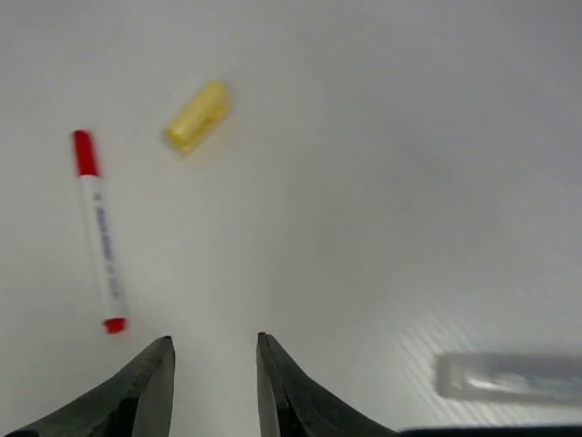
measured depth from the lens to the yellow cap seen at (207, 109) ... 27.4 centimeters
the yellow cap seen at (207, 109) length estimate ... 4.8 centimeters
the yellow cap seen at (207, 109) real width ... 2.0 centimeters
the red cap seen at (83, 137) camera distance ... 29.0 centimeters
